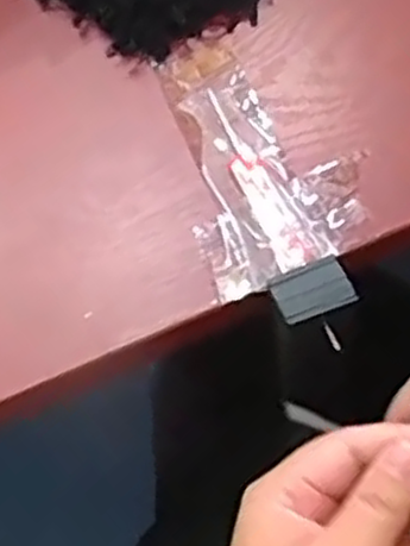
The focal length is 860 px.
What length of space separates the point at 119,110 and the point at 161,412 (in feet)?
1.29

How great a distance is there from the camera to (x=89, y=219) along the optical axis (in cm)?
41.5

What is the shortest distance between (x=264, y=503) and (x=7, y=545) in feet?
3.00

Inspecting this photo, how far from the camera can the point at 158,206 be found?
410 mm

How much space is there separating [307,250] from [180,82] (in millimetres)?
118

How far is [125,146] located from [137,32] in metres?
0.06

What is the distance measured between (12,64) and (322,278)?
0.22 m

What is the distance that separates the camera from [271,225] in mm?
398

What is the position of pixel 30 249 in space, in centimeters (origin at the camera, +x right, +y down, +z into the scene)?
(-8.1, -1.2, 41.4)

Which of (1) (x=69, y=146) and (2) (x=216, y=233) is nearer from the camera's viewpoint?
(2) (x=216, y=233)

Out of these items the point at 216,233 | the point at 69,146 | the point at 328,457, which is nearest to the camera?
the point at 328,457

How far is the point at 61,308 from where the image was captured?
0.40 meters

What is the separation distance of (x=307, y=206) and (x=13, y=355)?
0.476 ft

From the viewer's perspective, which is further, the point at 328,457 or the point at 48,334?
the point at 48,334

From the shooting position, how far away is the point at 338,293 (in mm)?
365

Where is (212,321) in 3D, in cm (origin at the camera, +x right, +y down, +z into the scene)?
(0.3, 2.0, 38.4)

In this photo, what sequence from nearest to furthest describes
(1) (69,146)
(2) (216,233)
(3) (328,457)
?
(3) (328,457)
(2) (216,233)
(1) (69,146)

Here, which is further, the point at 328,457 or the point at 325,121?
the point at 325,121

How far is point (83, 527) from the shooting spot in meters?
1.18

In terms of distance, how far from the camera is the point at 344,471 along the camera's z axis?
33.3 centimetres

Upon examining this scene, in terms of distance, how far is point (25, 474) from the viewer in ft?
3.86

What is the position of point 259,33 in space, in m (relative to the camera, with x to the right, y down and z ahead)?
(0.029, -0.128, 0.452)

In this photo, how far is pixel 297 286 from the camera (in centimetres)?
36.9
